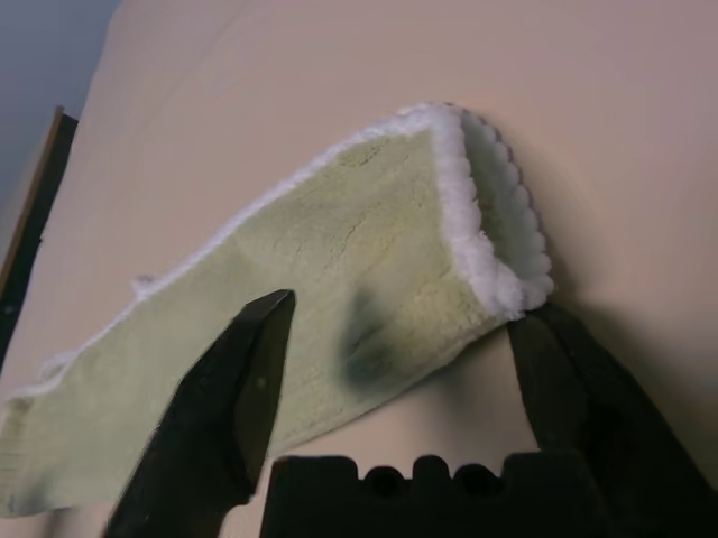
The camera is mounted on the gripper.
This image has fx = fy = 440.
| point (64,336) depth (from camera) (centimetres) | 46.8 |
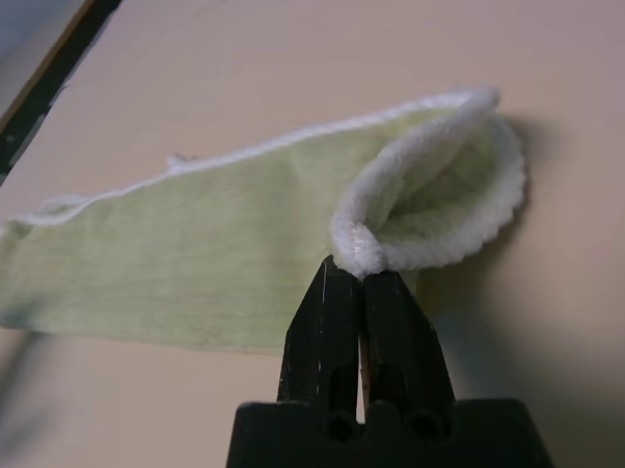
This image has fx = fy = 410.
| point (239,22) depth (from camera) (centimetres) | 40.4 |
